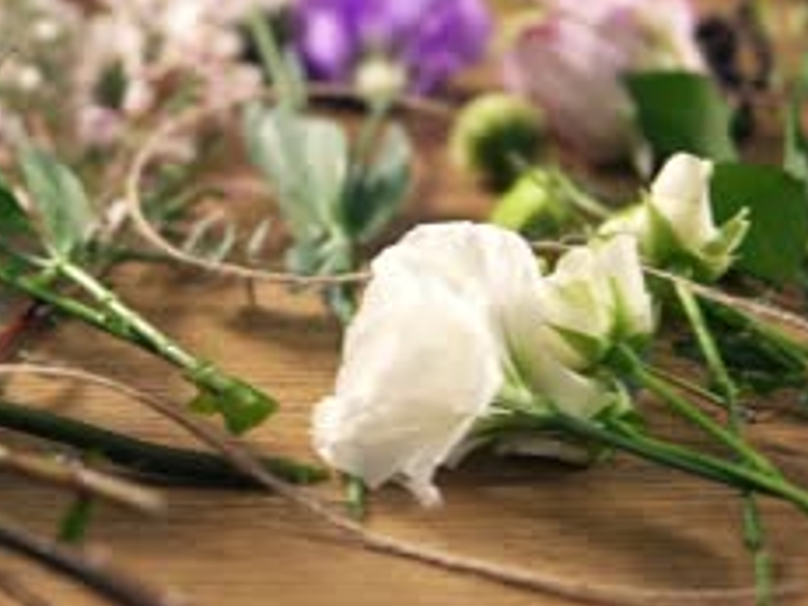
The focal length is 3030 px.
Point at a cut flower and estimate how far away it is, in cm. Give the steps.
Pixel: (473, 348)
Edge pixels: (313, 432), (638, 264)
Apparent size = √((638 − 313)² + (432 − 264)²) = 366 px
Real size ≈ 7.2 cm
Distance = focal length × real size ÷ apparent size = 3030 × 7.2 ÷ 366 = 59.6 cm
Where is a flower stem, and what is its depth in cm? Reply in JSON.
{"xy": [22, 418], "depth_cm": 62.5}
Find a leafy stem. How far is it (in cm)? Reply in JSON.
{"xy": [82, 310], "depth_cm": 66.9}
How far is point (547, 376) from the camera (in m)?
0.603
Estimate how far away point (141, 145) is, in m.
0.808
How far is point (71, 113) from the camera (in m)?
0.845
